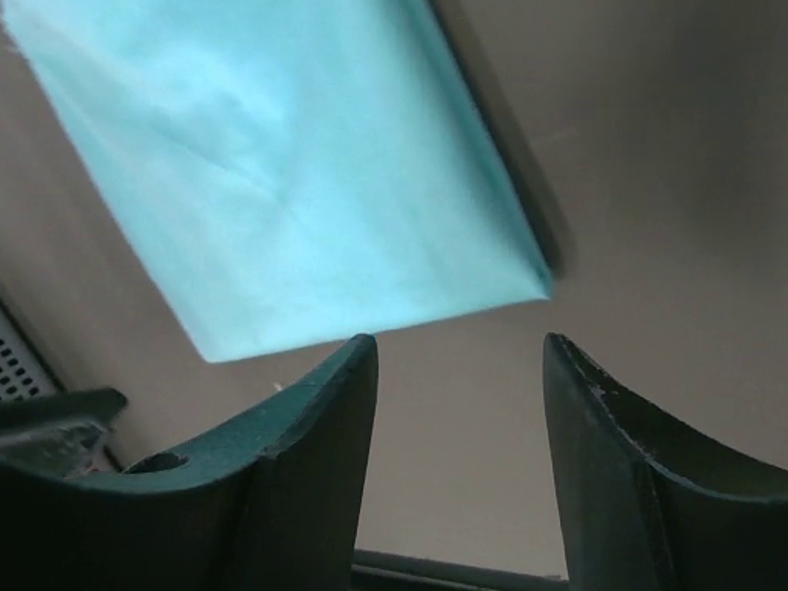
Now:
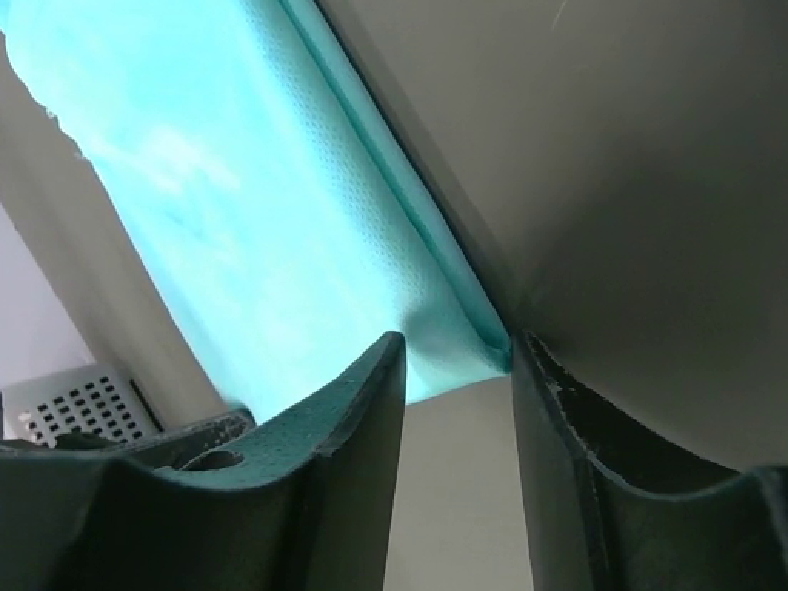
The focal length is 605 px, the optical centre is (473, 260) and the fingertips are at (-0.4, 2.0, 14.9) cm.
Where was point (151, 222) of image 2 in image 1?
[123, 134]
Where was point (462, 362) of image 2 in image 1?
[497, 284]
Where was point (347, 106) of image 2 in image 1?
[426, 45]
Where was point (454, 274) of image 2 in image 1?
[511, 211]
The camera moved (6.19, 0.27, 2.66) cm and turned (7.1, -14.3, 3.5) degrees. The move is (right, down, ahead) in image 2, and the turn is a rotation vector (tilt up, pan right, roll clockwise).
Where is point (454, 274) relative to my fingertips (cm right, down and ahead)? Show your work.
Same point in image 1: (511, 211)
Lens distortion: small
With the camera's turn undone = (511, 211) rotated by (-7.1, 14.3, -3.5) degrees = (667, 279)
Parallax in x = 667 - 454 = 213 px
Pixels from centre = 667 - 473 = 194 px
Depth = (focal length × move right - pixels from centre × move ahead) / parallax = (605 × 6.19 - 194 × 2.66) / 213 = (3744.95 - 516.04) / 213 = 3228.91 / 213 = 15.2 cm
Right of the camera = (x - centre x) × depth / focal length = (454 - 473) × 15.2 / 605 = -0.5 cm
Down from the camera = (y - centre y) × depth / focal length = (274 - 260) × 15.2 / 605 = 0.4 cm
Offset = (right, down, depth) - fingertips = (-0.5, 0.4, 15.2) - (-0.4, 2.0, 14.9) = (-0.1, -1.6, 0.3) cm
Would closing now pinch that exact spot? maybe
